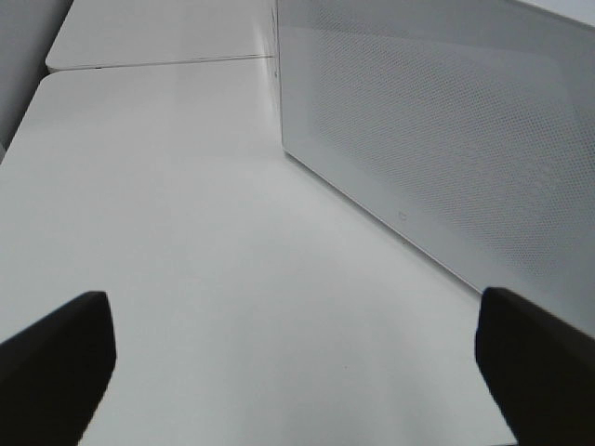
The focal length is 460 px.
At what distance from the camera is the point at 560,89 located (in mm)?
257

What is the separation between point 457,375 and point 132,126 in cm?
46.1

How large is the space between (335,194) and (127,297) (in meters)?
0.229

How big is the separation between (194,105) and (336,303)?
1.115ft

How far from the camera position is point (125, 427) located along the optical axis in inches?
13.60

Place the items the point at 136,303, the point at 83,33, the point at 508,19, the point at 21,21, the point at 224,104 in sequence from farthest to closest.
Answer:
the point at 83,33 → the point at 21,21 → the point at 224,104 → the point at 136,303 → the point at 508,19

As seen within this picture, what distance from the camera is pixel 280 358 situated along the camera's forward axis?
1.235 feet

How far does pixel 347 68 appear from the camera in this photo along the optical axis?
0.380 m

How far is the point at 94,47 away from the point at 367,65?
1.716 ft

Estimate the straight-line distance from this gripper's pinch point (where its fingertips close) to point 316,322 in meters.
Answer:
0.285

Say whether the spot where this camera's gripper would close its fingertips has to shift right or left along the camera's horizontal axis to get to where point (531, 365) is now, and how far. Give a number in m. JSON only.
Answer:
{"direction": "right", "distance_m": 0.050}

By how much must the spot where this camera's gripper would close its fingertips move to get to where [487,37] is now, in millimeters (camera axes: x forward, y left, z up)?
(155, -114, 130)

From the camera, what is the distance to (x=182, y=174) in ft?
1.716

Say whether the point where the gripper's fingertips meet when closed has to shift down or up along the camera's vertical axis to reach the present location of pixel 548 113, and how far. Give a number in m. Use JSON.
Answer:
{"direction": "up", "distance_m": 0.083}

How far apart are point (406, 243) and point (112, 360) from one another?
0.363 meters

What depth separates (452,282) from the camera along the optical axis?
418 millimetres

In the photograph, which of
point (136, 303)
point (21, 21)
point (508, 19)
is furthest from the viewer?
point (21, 21)

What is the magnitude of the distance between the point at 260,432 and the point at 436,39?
30.2cm

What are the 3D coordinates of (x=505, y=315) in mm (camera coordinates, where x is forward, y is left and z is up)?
(107, -49, -26)

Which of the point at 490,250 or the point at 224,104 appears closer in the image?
the point at 490,250

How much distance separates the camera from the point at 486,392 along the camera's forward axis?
352 millimetres

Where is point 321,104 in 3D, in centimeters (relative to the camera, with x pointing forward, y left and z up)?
(43.2, -2.4, 9.3)

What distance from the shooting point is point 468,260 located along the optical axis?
1.278ft

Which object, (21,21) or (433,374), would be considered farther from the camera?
(21,21)

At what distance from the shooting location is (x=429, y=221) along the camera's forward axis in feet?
1.318

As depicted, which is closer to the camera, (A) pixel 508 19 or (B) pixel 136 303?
(A) pixel 508 19

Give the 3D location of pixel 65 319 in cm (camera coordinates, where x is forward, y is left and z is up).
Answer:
(9.9, 4.9, -2.5)
